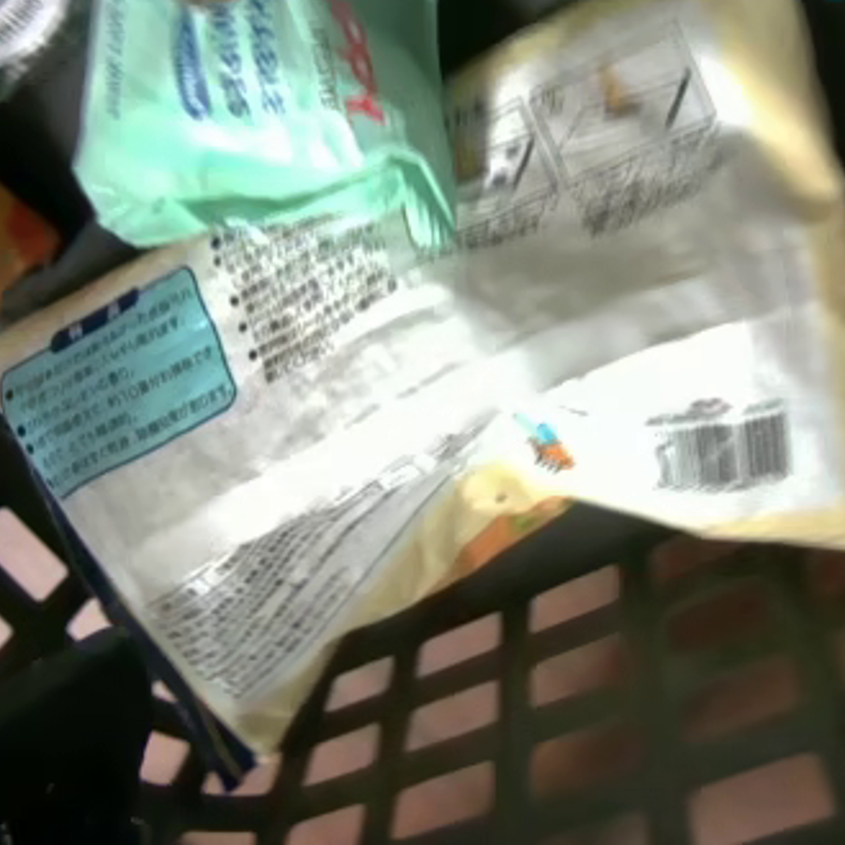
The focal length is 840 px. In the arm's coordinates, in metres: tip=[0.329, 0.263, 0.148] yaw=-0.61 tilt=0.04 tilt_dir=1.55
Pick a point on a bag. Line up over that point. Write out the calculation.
Bag: pixel (317, 407)
Spot straight below the gripper: (548, 419)
Offset right in the image ≈ -0.046 m
Offset up in the image ≈ -0.003 m
Image right, in the arm's axes = (cos(yaw), sin(yaw)) = (cos(-0.61), sin(-0.61)) = (0.820, -0.573)
Image up, in the arm's axes = (-sin(yaw), cos(yaw)) = (0.573, 0.820)
Move = offset right × image right + offset up × image up = -0.046 × (0.820, -0.573) + (-0.003) × (0.573, 0.820) = (-0.039, 0.024) m
Target = tip + move = (0.329, 0.263) + (-0.039, 0.024) = (0.290, 0.287) m
Length of the move = √((-0.039)² + 0.024²) = 0.046 m
Lined up to begin with (within 0.02 m)? 0.046 ≥ 0.02, so no
